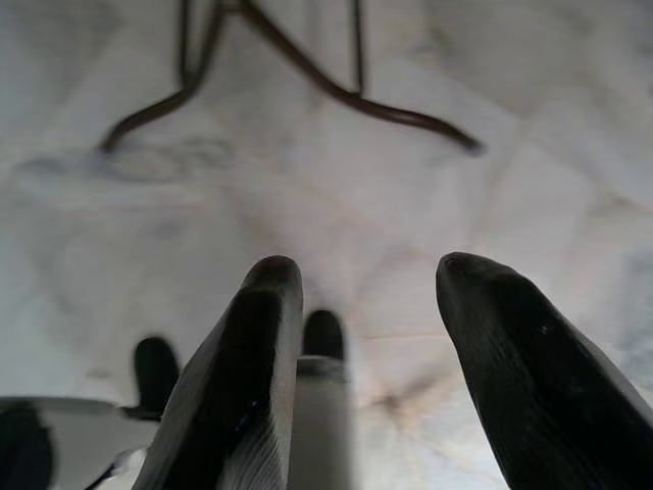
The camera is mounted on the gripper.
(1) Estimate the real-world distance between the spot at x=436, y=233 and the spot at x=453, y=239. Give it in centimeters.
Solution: Straight line: 2.9 centimeters.
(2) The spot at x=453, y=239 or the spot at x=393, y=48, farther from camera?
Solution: It would be the spot at x=393, y=48.
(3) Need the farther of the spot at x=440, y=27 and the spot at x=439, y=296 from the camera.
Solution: The spot at x=440, y=27 is the more distant one.
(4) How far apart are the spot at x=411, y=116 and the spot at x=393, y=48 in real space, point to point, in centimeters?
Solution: ~28.0 centimeters
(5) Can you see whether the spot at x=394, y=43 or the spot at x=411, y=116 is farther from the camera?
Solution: The spot at x=394, y=43 sits farther back.
